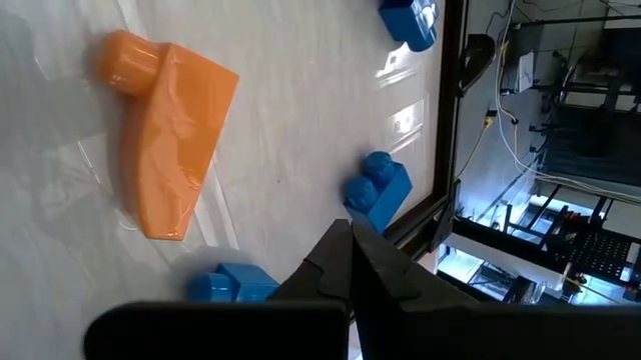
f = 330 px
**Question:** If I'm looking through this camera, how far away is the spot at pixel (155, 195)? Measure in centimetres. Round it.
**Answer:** 16 cm

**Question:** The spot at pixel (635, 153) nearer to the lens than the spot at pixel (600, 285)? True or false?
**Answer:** false

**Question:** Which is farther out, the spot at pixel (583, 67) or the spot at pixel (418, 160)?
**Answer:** the spot at pixel (583, 67)

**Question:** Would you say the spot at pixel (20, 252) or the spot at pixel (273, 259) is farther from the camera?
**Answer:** the spot at pixel (273, 259)

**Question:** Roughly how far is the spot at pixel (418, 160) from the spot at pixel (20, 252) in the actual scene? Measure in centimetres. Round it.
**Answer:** 36 cm

